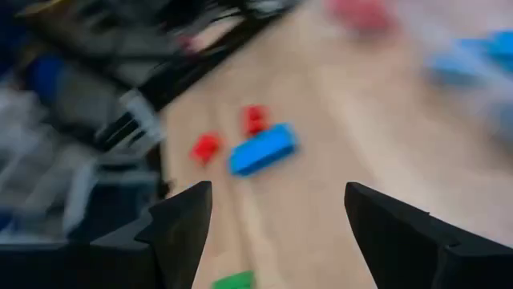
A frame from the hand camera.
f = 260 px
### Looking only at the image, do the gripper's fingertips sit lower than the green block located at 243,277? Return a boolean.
False.

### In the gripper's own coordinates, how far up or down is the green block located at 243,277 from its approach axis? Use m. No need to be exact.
Down by 0.30 m.

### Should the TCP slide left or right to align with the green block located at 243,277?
Left.

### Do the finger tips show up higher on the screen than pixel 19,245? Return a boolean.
True.

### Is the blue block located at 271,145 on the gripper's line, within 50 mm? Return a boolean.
False

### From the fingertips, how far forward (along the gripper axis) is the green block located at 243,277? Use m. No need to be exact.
0.23 m.

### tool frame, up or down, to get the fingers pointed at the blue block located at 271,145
Down.

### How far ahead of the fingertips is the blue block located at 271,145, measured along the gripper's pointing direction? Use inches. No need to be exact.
13 in.

